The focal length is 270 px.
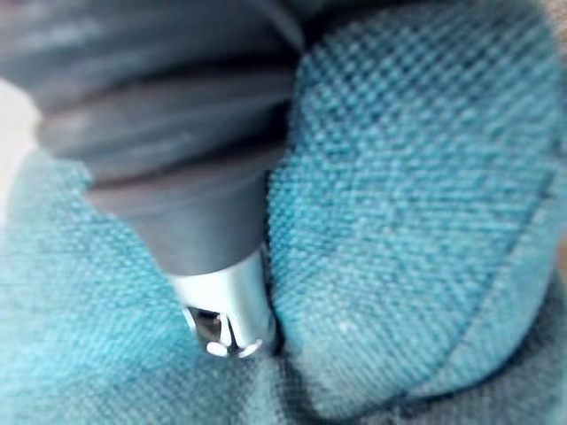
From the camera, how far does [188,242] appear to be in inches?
2.64

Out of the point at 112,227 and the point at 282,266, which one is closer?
the point at 112,227

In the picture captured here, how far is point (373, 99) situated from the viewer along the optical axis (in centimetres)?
6.0

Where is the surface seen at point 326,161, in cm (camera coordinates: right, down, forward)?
(1.2, -1.5, 6.5)

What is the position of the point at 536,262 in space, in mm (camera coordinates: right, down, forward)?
(60, 9, 61)

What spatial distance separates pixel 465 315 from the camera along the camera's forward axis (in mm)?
68

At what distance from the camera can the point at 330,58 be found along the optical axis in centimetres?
6.4

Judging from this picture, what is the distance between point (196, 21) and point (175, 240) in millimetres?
47

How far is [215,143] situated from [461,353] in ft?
0.275

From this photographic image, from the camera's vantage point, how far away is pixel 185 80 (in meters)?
0.057

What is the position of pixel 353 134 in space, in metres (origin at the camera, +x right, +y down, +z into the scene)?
(0.018, -0.021, 0.062)

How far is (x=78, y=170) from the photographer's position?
0.231ft

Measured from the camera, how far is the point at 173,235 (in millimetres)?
68

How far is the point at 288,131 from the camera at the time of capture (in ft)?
0.231

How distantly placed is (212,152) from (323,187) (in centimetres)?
2.9

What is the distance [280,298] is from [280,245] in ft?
0.047

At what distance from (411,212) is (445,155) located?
0.045 ft

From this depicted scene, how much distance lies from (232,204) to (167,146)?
2.1 centimetres

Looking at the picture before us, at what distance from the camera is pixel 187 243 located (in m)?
0.067
